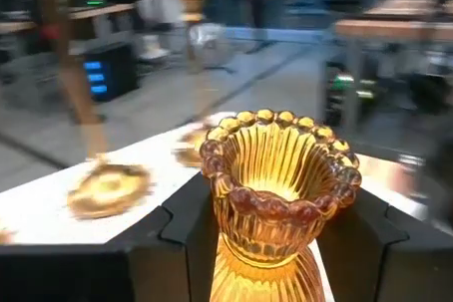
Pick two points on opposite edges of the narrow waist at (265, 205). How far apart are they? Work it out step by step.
Physical span ≈ 3.2 cm
Edges: (214, 205), (348, 205)
Span in the image = 348 - 214 = 134 px
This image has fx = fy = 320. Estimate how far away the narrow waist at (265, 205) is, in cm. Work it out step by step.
Distance = focal length × physical span / span in the image = 320 × 3.2 / 134 = 7.6 cm
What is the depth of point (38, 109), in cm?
307.3
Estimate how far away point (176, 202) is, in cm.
7.6
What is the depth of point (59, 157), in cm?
232.8
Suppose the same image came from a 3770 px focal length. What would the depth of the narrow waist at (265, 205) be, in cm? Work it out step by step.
Distance = focal length × physical span / span in the image = 3770 × 3.2 / 134 = 90.0 cm
